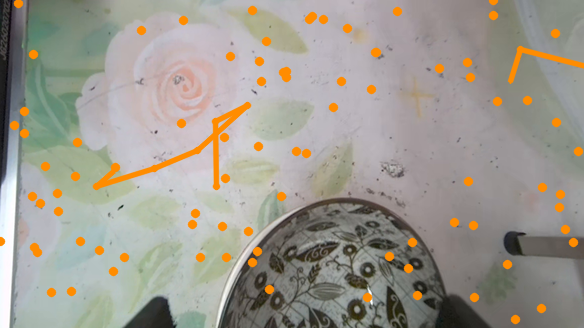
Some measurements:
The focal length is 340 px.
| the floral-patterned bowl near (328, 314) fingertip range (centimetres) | 11.7 |
